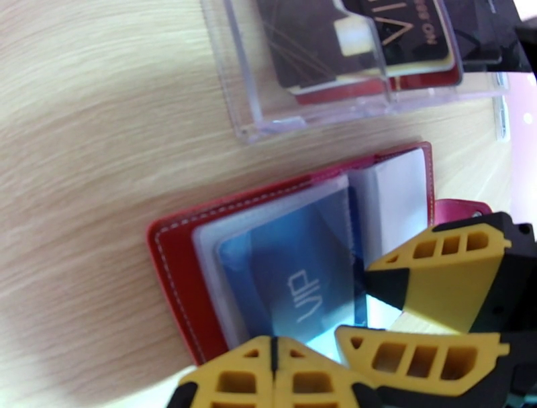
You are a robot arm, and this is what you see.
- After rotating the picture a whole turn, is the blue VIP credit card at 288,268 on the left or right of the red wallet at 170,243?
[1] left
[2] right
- [2] right
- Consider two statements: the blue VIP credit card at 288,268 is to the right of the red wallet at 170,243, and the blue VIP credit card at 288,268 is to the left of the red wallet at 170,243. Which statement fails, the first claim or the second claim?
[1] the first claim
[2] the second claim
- [2] the second claim
